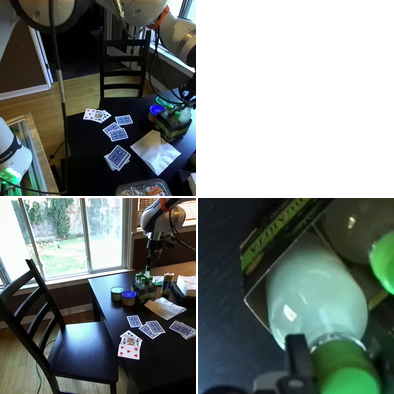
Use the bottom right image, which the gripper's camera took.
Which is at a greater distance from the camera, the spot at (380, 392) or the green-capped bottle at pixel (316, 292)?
Probably the green-capped bottle at pixel (316, 292).
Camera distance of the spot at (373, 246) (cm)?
Roughly 21.9 cm from the viewpoint.
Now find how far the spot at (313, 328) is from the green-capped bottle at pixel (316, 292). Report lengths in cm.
I get 2.1 cm.
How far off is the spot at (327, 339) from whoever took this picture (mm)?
169 mm from the camera.
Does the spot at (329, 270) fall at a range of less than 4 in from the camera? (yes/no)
No.
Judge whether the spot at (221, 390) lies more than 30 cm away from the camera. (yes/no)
No.
